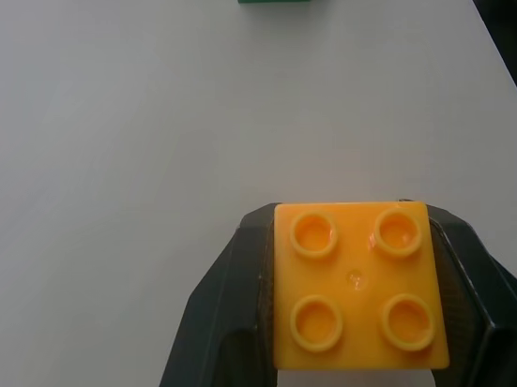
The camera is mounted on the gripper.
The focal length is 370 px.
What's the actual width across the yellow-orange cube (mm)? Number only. 32
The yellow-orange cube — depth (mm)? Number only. 71
